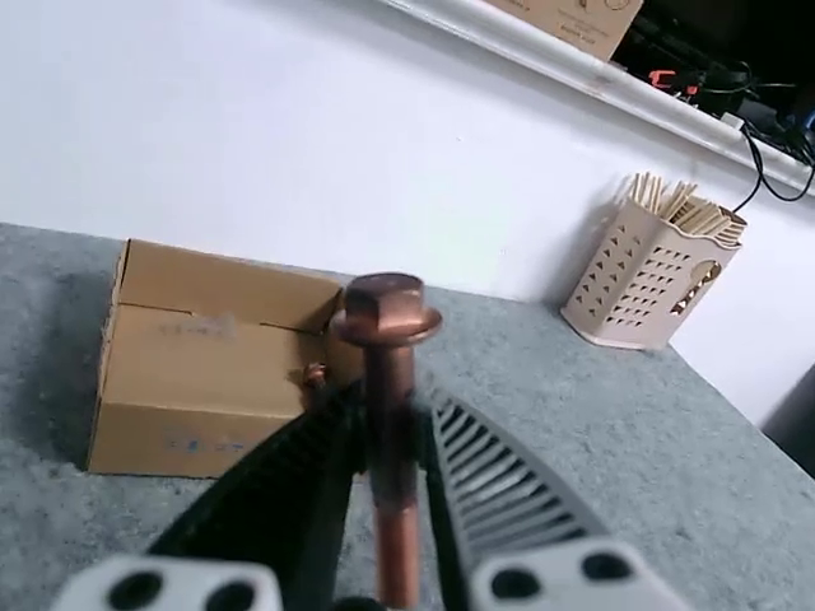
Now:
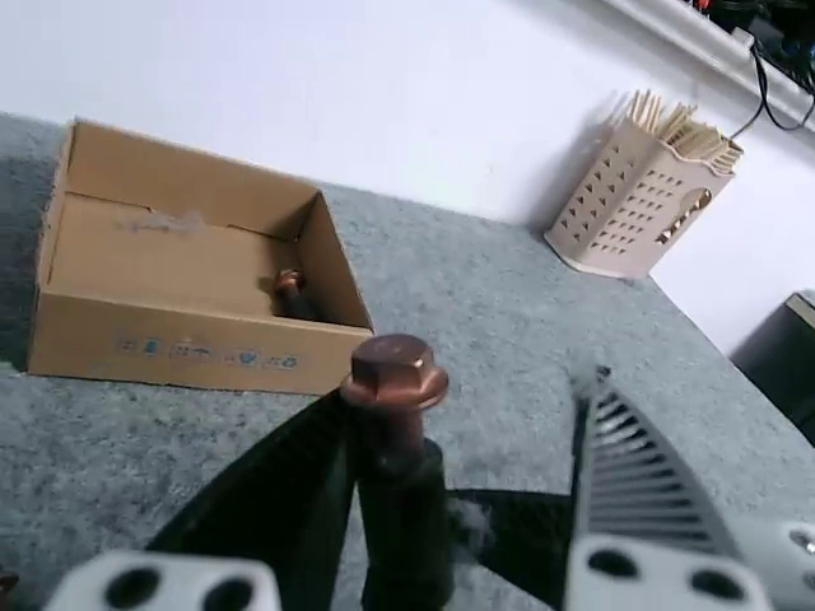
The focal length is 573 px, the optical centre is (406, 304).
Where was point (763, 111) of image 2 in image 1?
[762, 185]
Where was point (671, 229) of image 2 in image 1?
[686, 300]
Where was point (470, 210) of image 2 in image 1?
[487, 291]
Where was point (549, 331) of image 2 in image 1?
[568, 407]
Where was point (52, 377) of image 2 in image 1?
[108, 475]
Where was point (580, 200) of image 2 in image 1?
[592, 277]
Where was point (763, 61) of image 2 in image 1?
[755, 140]
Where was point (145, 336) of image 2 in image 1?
[188, 435]
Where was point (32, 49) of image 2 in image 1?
[89, 178]
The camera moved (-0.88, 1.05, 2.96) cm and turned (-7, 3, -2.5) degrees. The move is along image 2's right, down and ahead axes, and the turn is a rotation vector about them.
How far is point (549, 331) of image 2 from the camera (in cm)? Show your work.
Same point in image 1: (568, 407)
Lens distortion: small
With the camera's turn undone = (568, 407) rotated by (7, -3, 2.5) degrees = (531, 341)
Disparity in x = 531 − 549 = -18 px
Pixels from centre = 531 − 406 = 125 px
Depth = (focal length × move right − pixels from centre × move ahead) ÷ disparity = (573 × (-0.88) − 125 × 2.96) ÷ (-18) = (-504.24 − 370) ÷ (-18) = -874.24 ÷ (-18) = 48.6 cm
